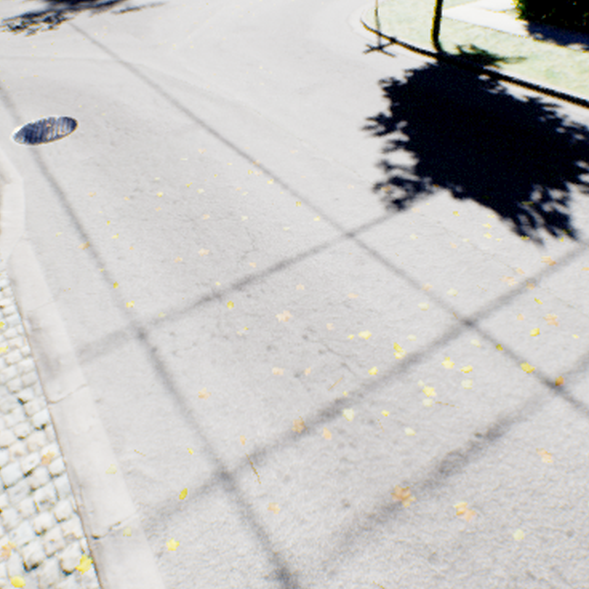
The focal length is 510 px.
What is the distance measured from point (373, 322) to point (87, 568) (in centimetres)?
309

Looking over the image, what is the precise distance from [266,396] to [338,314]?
46.3 inches

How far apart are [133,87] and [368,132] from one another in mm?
5265

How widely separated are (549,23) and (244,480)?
1240 cm

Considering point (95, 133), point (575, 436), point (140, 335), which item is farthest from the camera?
point (95, 133)

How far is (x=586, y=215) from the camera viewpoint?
634 cm

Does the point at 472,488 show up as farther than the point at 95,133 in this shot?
No

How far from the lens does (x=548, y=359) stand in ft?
16.0

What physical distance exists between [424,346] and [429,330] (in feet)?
0.69

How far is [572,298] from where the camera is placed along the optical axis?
538 centimetres

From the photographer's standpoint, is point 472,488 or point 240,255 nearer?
point 472,488

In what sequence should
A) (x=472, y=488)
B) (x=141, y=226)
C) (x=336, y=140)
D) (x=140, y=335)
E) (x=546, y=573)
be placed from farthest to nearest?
(x=336, y=140), (x=141, y=226), (x=140, y=335), (x=472, y=488), (x=546, y=573)

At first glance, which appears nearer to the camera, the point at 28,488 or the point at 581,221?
the point at 28,488

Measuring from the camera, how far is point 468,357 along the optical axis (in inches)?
193

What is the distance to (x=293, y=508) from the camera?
402cm

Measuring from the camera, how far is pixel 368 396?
4655 millimetres

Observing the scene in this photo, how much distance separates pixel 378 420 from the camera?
14.7ft

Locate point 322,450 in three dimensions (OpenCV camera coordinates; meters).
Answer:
(0.21, 1.20, 4.32)

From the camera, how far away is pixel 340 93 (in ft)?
30.7

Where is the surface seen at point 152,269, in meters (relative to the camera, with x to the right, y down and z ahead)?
(-1.66, -0.32, 5.95)

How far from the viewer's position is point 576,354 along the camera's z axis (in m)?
4.89

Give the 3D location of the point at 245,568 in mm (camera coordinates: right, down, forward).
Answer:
(-338, 1802, 3751)

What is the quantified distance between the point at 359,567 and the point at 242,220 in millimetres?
4112
